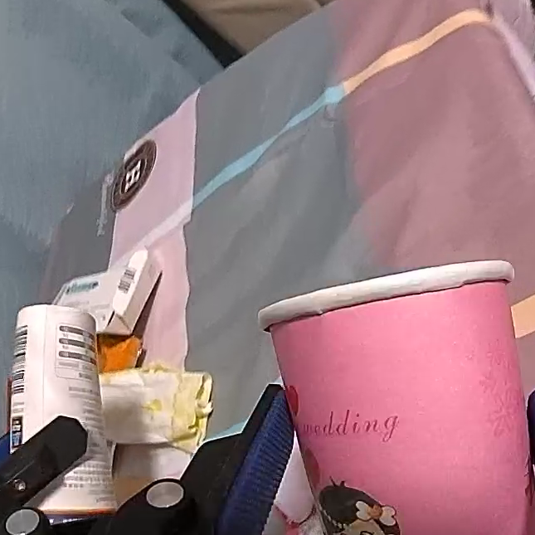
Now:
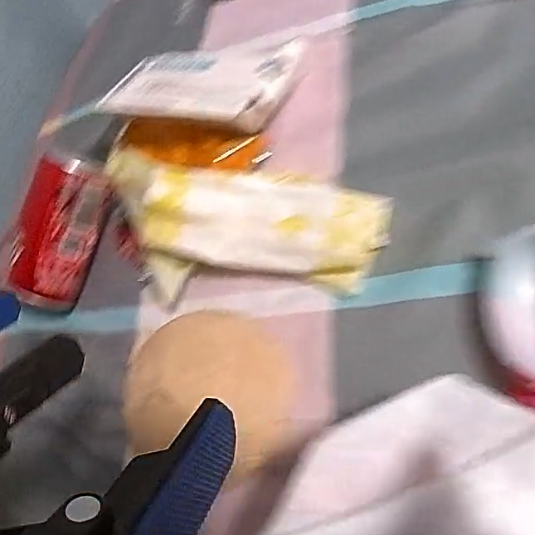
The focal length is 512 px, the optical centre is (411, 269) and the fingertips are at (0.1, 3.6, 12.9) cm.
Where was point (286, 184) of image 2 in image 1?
[149, 374]
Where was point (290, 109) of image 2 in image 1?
[156, 303]
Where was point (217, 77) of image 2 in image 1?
[98, 295]
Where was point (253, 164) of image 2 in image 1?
[137, 358]
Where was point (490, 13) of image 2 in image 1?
[279, 164]
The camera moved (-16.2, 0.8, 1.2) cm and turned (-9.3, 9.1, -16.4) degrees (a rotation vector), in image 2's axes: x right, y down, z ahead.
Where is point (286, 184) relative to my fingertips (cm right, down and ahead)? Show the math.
Same point in image 1: (149, 374)
Lens distortion: too large to triangulate
Estimated depth ≈ 26.3 cm
Right of the camera ≈ -6.6 cm
Down from the camera ≈ -4.5 cm
Offset = (right, down, depth) − fingertips = (-6.6, -4.5, 26.3) − (0.1, 3.6, 12.9) = (-6.7, -8.1, 13.4) cm
Between the fingers? no
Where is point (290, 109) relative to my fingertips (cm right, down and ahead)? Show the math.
Same point in image 1: (156, 303)
Lens distortion: too large to triangulate
Estimated depth ≈ 30.6 cm
Right of the camera ≈ -7.6 cm
Down from the camera ≈ -10.1 cm
Offset = (right, down, depth) − fingertips = (-7.6, -10.1, 30.6) − (0.1, 3.6, 12.9) = (-7.7, -13.7, 17.7) cm
Between the fingers? no
